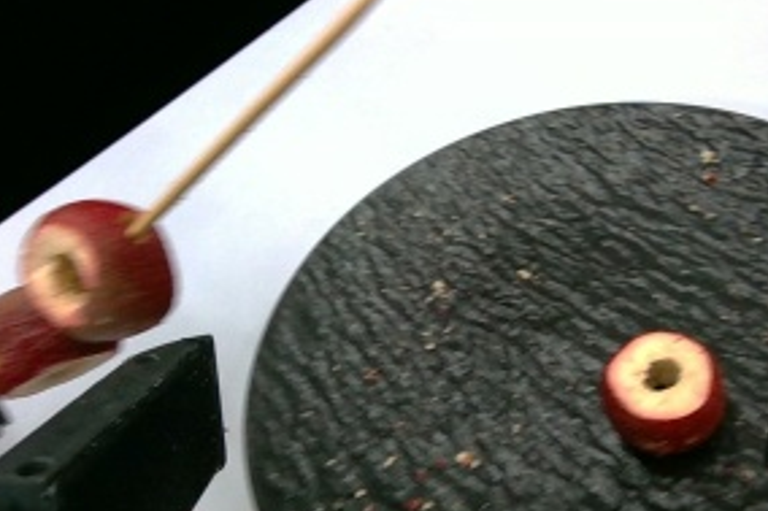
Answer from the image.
1. Could the gripper sweep through the whole left half of the photo and hit the fruit at (661, 385)?
No.
2. Does the right side of the frame lie nearer to the fruit at (661, 385) than the left side does?
Yes.
